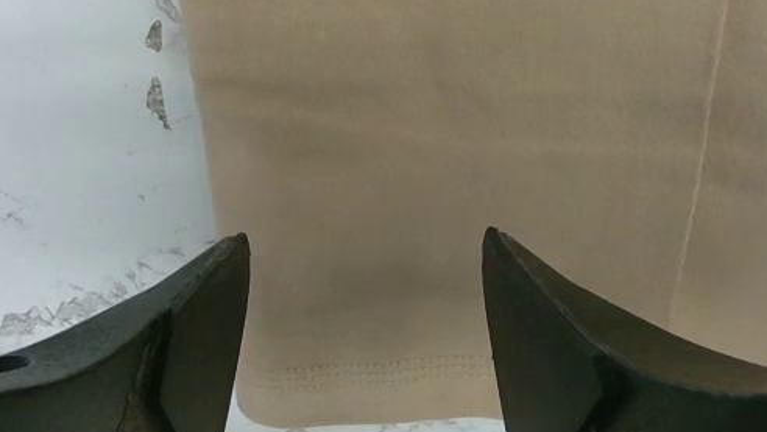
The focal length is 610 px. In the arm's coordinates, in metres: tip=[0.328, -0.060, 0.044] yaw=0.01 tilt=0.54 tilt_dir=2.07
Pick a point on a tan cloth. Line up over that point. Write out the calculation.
Tan cloth: pixel (557, 19)
Spot straight below the gripper: (396, 191)
Offset right in the picture ≈ 0.040 m
Offset up in the picture ≈ 0.051 m
Picture right, in the arm's axes = (cos(yaw), sin(yaw)) = (cos(0.01), sin(0.01)) = (1.000, 0.010)
Picture up, in the arm's axes = (-sin(yaw), cos(yaw)) = (-0.010, 1.000)
Move = offset right × picture right + offset up × picture up = 0.040 × (1.000, 0.010) + 0.051 × (-0.010, 1.000) = (0.039, 0.051) m
New position = tip + move = (0.328, -0.060) + (0.039, 0.051) = (0.367, -0.009) m
Distance to move = √(0.039² + 0.051²) = 0.064 m
Already lined up (within 0.02 m)? 0.064 ≥ 0.02, so no
